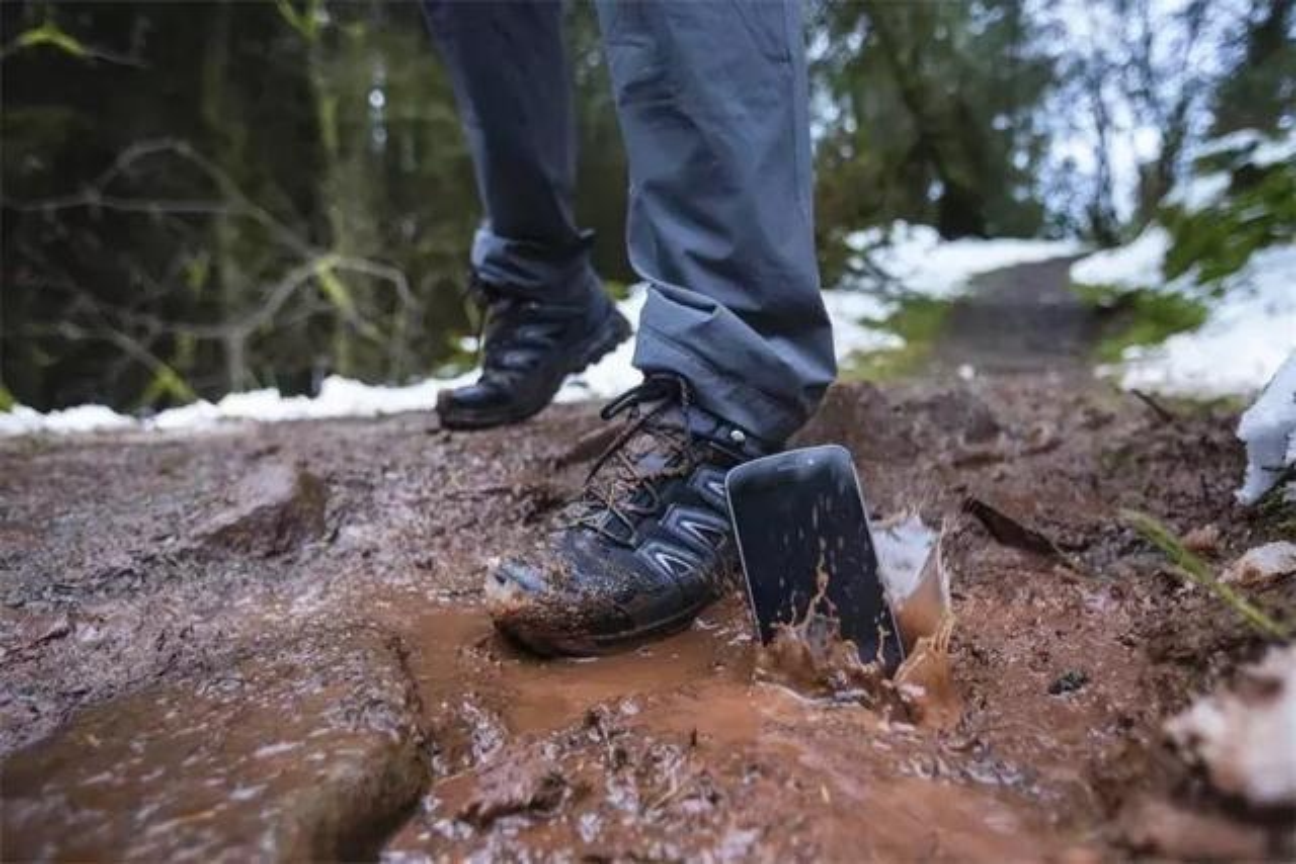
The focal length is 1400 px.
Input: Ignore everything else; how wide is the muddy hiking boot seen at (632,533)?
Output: 4.6 in.
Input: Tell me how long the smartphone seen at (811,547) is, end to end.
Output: 6.1 in.
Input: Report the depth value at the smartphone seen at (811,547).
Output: 34.6 in.
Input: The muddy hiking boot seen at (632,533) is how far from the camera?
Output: 37.5 in.
